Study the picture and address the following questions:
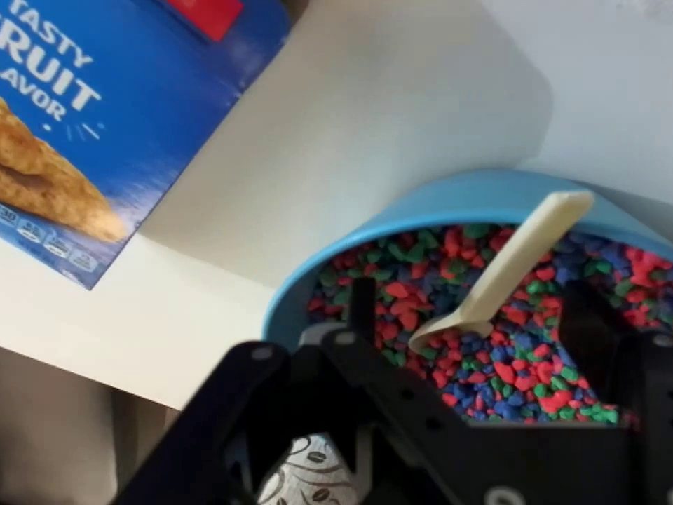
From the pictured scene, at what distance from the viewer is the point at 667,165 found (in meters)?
0.174

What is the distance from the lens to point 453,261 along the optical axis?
17.9 cm

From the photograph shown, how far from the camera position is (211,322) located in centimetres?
31.5

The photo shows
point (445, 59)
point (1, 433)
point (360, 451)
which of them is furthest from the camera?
point (1, 433)

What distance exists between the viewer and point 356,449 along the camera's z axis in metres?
0.108

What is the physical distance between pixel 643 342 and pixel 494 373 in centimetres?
11.3

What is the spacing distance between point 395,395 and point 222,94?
0.104 metres

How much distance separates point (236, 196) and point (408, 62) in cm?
10.2

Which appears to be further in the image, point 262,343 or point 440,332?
point 440,332

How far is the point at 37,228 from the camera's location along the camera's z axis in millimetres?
219

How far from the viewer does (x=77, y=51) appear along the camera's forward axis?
15.5 centimetres

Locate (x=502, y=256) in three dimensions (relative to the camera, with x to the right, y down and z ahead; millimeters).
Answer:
(45, 1, 137)

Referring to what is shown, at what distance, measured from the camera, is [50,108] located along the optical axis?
6.82 inches

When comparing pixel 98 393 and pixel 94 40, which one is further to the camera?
pixel 98 393

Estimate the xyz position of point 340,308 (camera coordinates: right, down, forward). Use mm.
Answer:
(2, 23, 209)

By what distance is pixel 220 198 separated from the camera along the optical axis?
242mm

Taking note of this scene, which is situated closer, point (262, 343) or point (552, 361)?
point (262, 343)

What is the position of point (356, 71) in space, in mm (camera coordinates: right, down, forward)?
(7, -64, 181)

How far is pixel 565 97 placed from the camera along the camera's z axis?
16.8cm

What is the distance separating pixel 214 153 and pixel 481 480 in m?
0.185

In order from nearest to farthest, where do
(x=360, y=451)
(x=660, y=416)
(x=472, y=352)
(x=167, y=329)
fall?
(x=660, y=416) < (x=360, y=451) < (x=472, y=352) < (x=167, y=329)

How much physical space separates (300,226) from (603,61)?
0.139 m

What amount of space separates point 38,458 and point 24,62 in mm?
1545
